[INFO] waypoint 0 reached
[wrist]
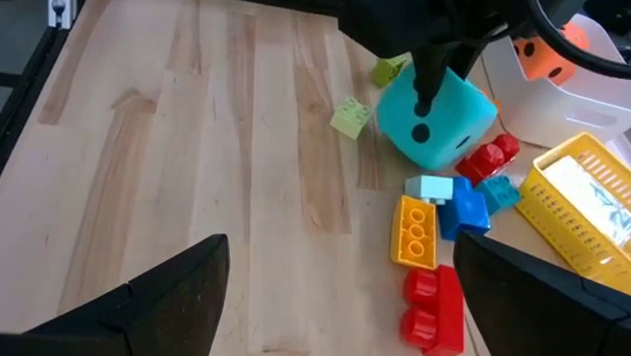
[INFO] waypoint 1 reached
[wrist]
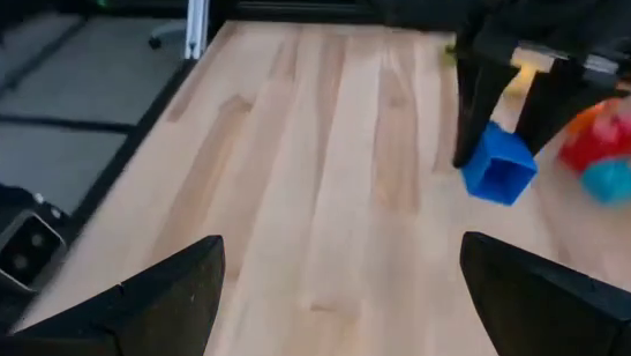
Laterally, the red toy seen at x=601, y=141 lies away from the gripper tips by 226 millimeters to the right.
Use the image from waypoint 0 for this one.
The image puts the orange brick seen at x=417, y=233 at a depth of 320 millimeters.
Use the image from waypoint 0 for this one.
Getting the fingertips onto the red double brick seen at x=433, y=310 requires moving 77 millimeters to the right, 126 millimeters down and 136 millimeters forward.
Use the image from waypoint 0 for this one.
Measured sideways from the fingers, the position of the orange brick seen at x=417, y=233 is 75 millimeters to the right.
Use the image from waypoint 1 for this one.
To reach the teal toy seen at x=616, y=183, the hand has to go right.
